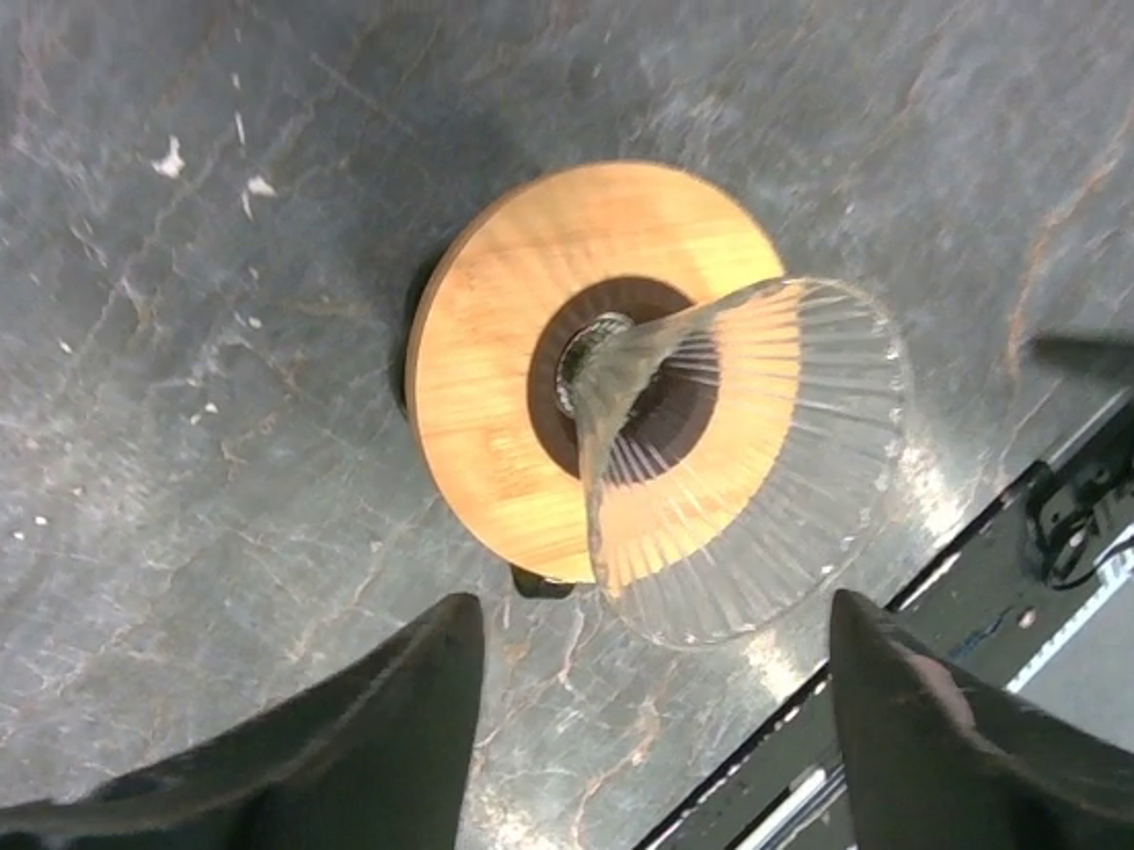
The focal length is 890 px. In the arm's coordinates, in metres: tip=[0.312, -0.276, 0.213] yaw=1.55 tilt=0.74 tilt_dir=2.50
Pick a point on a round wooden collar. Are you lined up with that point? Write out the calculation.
Round wooden collar: pixel (621, 237)
Where the gripper would land if it went straight down: (473, 464)
Error right in the picture ≈ 0.044 m
Error up in the picture ≈ 0.058 m
Picture right, in the arm's axes = (cos(yaw), sin(yaw)) = (cos(1.55), sin(1.55)) = (0.021, 1.000)
Picture up, in the arm's axes = (-sin(yaw), cos(yaw)) = (-1.000, 0.021)
Move = error right × picture right + error up × picture up = 0.044 × (0.021, 1.000) + 0.058 × (-1.000, 0.021) = (-0.057, 0.045) m
Target = tip + move = (0.312, -0.276) + (-0.057, 0.045) = (0.255, -0.231) m
Distance to move = √((-0.057)² + 0.045²) = 0.073 m
Lined up (within 0.02 m)? 0.073 ≥ 0.02, so no
